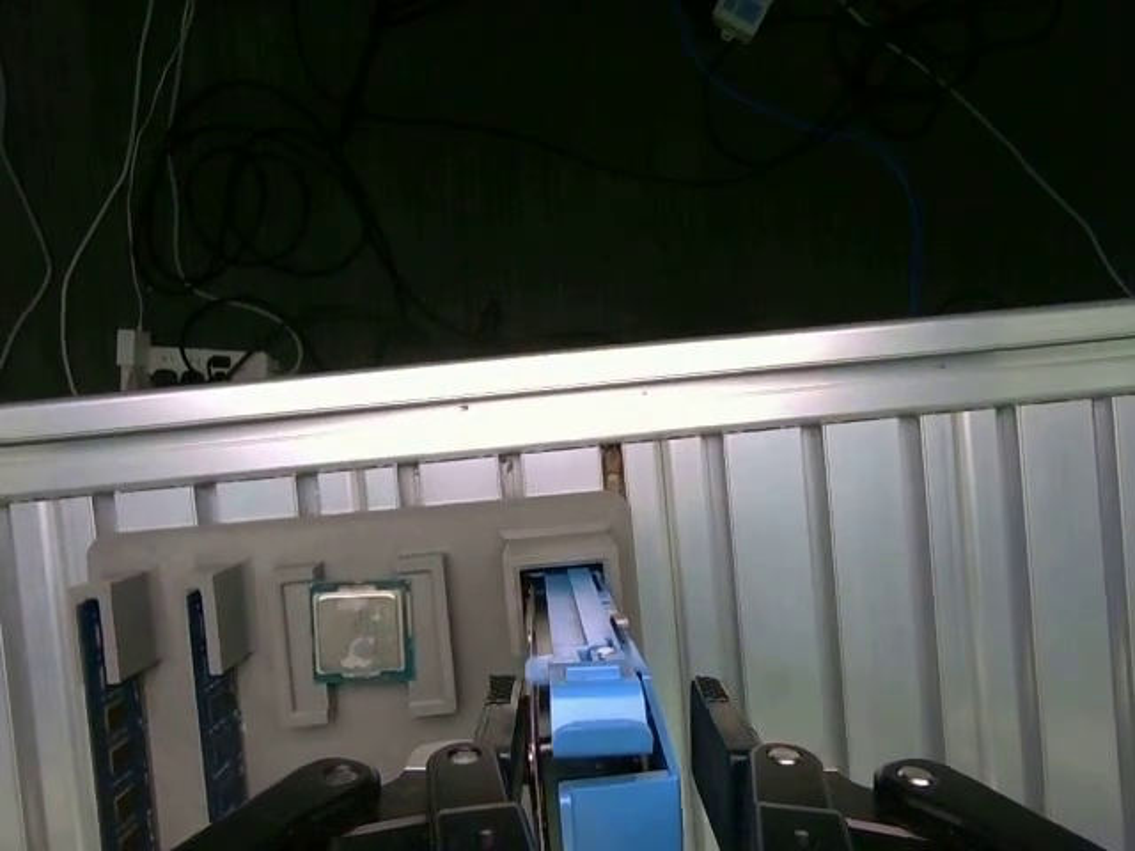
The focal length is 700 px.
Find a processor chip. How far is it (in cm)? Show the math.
Location: (360, 619)
Endpoints: (360, 584), (363, 680)
Apparent size = √((363 - 360)² + (680 - 584)²) = 96 px
True size ≈ 3.5 cm
Distance = focal length · true size / apparent size = 700 · 3.5 / 96 = 25.5 cm
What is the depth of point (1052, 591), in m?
0.282
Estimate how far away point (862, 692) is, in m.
0.281
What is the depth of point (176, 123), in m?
1.095
